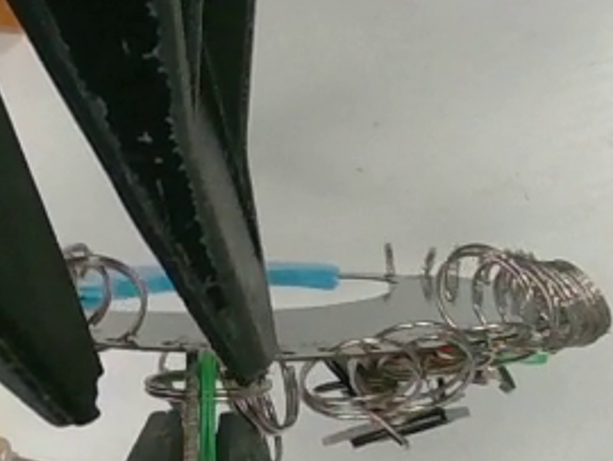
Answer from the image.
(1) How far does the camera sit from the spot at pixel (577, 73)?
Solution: 37.1 cm.
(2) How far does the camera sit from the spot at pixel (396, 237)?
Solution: 39.3 cm.
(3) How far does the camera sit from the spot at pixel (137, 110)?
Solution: 8.1 cm.
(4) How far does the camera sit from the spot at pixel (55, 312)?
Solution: 11.4 cm.
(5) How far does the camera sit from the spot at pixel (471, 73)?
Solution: 38.6 cm.
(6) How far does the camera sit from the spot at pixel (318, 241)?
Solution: 40.6 cm.
